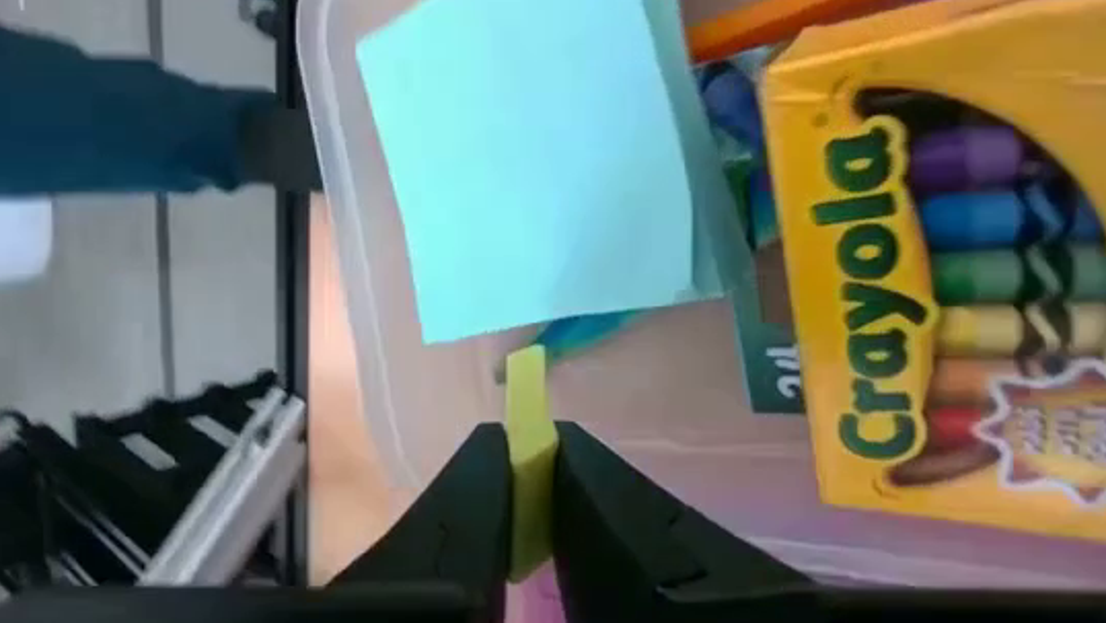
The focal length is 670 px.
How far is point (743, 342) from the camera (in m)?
0.14
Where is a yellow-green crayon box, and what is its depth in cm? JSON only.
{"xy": [940, 97], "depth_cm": 7.8}
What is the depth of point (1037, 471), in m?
0.09
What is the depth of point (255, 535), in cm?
25.3
